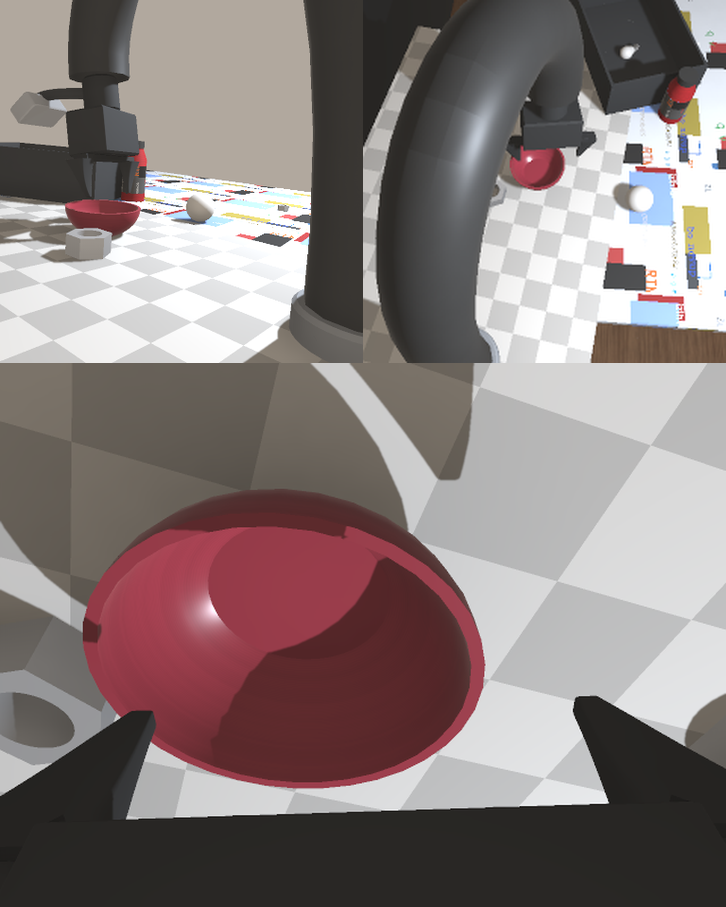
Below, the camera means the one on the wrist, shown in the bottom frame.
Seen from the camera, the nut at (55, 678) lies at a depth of 17.2 cm.
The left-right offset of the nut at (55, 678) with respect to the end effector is 8.0 cm left.
